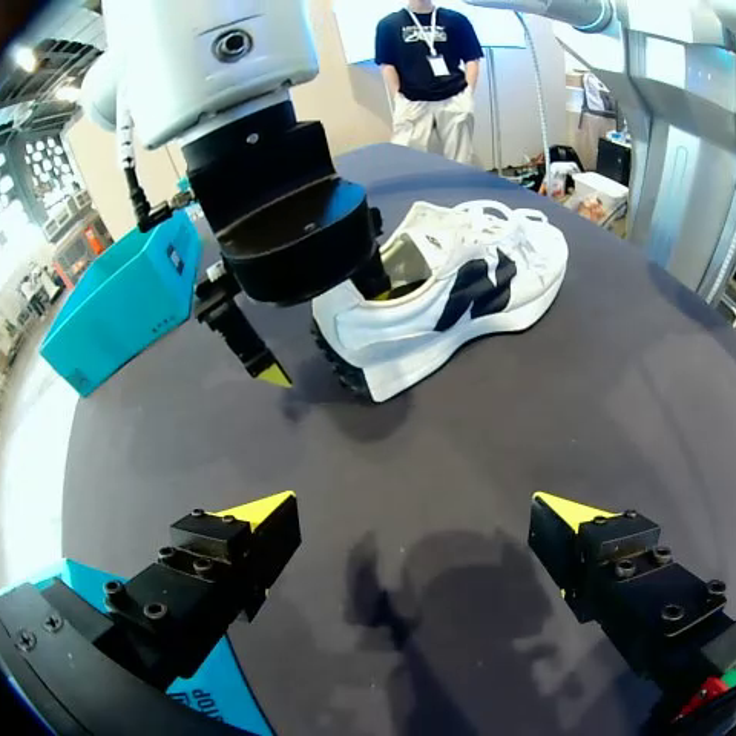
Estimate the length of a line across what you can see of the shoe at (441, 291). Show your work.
Real size ≈ 12.1 cm
Opposite edges: (405, 219), (467, 341)
Size in pixels = √((467 − 405)² + (341 − 219)²) = 137 px
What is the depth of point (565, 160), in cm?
196.7
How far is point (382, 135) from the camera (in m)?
1.800
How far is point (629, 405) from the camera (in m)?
0.241
